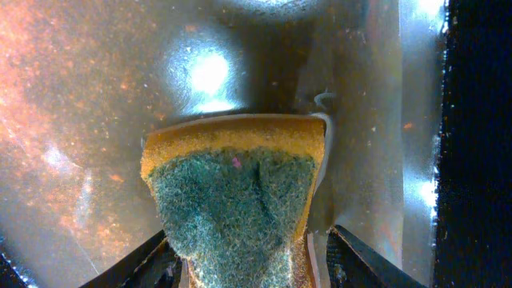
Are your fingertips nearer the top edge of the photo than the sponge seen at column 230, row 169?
no

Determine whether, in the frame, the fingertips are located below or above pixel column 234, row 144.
below

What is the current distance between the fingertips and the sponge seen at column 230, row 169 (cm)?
3.6

